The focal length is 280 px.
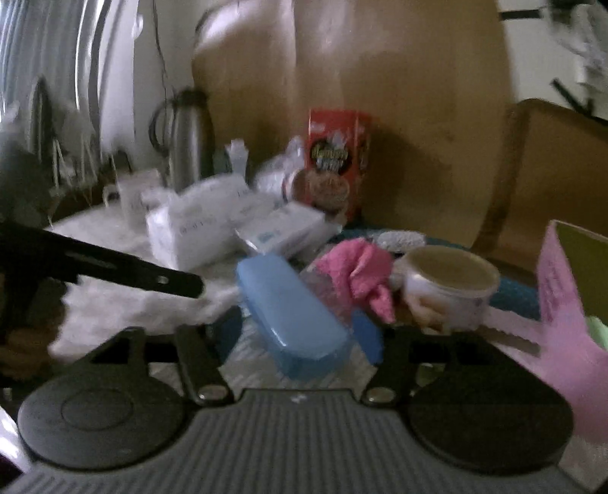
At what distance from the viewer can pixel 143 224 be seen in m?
0.419

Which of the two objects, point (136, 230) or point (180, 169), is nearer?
point (136, 230)

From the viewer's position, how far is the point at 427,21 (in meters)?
0.315

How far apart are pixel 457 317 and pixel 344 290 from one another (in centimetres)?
8.4

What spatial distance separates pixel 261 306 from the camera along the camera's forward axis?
19.2cm

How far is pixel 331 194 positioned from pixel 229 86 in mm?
403

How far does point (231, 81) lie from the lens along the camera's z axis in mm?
573

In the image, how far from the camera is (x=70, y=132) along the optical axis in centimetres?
65.6

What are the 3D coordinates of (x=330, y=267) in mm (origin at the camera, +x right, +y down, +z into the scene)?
(26, 18, 217)

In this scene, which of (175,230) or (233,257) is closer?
(175,230)

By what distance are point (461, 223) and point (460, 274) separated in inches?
10.65

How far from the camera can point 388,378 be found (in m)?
0.061

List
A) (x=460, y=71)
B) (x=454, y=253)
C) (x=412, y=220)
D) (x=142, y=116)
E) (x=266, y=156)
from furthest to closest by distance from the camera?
1. (x=142, y=116)
2. (x=266, y=156)
3. (x=412, y=220)
4. (x=460, y=71)
5. (x=454, y=253)

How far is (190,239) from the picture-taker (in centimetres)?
28.1

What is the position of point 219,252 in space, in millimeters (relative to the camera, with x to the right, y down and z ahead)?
(-89, 10, 318)

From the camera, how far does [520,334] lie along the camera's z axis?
0.182 m

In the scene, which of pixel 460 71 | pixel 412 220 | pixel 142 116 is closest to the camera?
pixel 460 71

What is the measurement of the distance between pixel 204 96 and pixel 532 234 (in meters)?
0.757

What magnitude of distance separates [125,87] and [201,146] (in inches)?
14.59

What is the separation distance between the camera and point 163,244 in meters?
0.278

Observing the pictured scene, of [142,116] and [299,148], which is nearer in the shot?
[299,148]

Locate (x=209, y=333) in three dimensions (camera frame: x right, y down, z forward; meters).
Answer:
(-0.029, 0.029, 0.086)

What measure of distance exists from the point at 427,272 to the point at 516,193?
289mm
